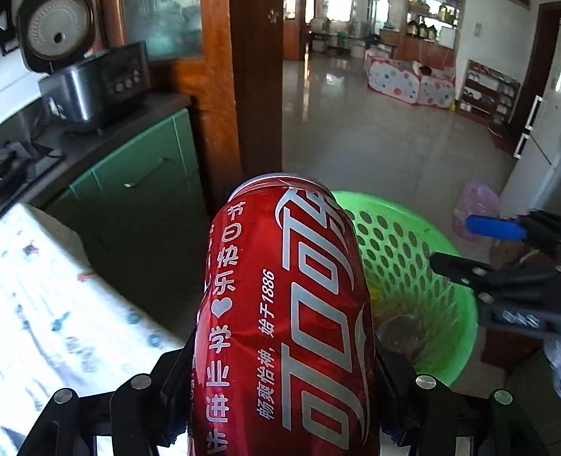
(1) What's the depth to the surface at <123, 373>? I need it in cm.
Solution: About 17.6 cm
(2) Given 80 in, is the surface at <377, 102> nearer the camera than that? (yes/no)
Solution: No
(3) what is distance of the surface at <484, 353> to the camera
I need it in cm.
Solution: About 87.4 cm
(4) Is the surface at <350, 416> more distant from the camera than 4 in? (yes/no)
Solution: No
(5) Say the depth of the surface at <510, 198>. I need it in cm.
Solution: About 131.5 cm
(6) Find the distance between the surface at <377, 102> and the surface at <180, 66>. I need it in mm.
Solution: About 2707 mm
